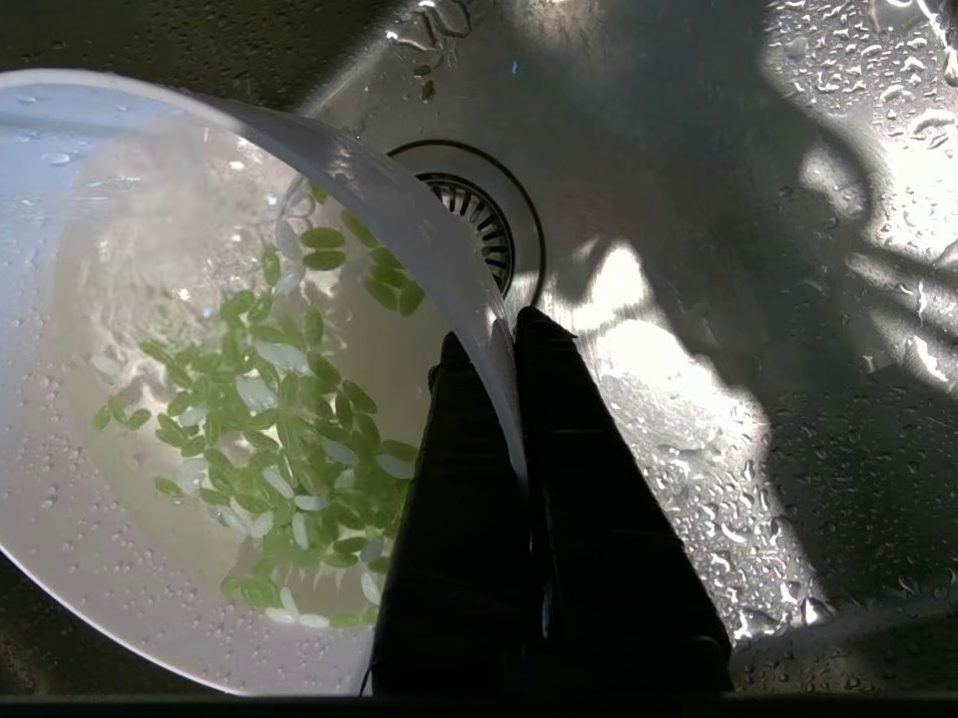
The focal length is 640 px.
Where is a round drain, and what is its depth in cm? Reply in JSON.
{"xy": [461, 173], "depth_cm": 30.4}
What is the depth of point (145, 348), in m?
0.160
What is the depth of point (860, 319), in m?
0.263
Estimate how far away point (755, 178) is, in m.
0.258
